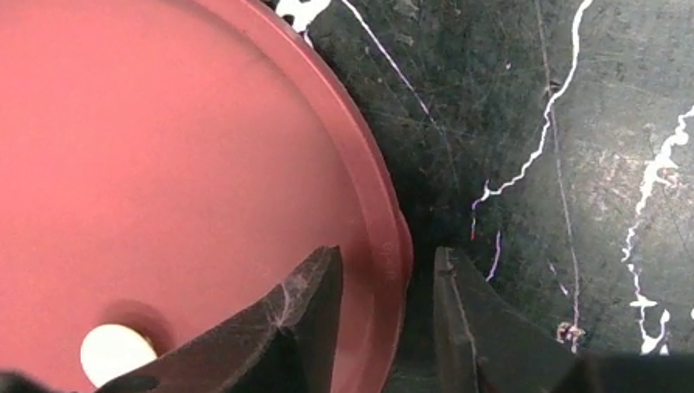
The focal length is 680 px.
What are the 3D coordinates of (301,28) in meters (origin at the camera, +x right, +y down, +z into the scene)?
(-0.009, -0.036, 0.145)

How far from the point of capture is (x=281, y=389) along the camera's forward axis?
9.4cm

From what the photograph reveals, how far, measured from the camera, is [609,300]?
0.494 feet

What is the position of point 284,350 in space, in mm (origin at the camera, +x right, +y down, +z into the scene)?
(-8, 22, 97)

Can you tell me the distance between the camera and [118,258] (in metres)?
0.171

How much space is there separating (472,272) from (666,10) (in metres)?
0.065

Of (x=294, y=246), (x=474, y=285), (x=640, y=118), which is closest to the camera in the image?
(x=474, y=285)

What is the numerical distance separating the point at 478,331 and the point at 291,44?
72 millimetres

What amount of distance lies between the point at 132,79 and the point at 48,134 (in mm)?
27

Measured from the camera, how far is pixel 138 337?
0.170 metres

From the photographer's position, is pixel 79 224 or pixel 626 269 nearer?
pixel 626 269

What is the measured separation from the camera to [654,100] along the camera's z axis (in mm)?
133

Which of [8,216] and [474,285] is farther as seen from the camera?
[8,216]

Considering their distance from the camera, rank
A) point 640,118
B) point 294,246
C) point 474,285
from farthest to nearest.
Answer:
point 294,246, point 640,118, point 474,285

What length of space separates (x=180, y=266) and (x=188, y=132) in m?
0.034

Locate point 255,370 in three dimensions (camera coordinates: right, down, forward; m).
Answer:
(-0.011, 0.020, 0.081)

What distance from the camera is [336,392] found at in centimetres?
16.6

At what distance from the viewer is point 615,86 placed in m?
0.134

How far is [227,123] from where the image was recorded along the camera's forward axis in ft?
0.496

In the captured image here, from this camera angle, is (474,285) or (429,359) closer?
(474,285)

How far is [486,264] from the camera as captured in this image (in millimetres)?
154

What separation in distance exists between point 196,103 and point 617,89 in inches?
3.55

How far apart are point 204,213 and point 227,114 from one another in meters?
0.025
